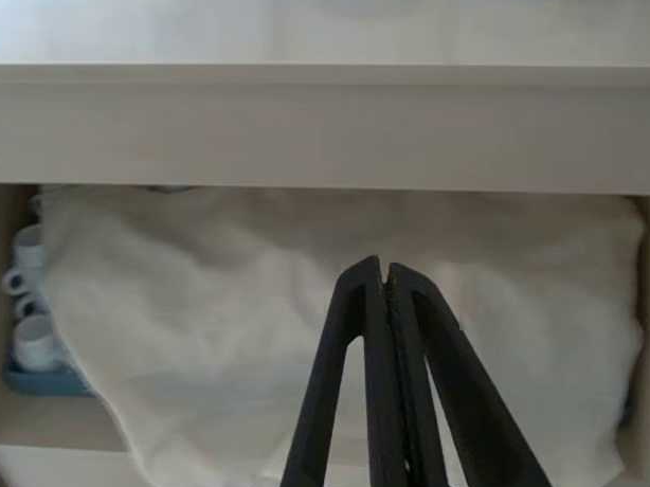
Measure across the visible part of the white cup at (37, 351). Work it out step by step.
Real span ≈ 7.4 cm
Endpoints: (25, 319), (45, 372)
Span in pixels = sqrt((45 - 25)^2 + (372 - 319)^2) = 57 px
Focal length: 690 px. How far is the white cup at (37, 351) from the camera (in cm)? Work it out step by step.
Distance = focal length * real span / span in pixels = 690 * 7.4 / 57 = 89.6 cm
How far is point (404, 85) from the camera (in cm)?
47.9
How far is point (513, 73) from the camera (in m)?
0.466
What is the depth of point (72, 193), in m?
0.866
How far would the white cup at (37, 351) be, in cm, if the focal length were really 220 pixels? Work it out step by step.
Distance = focal length * real span / span in pixels = 220 * 7.4 / 57 = 28.6 cm
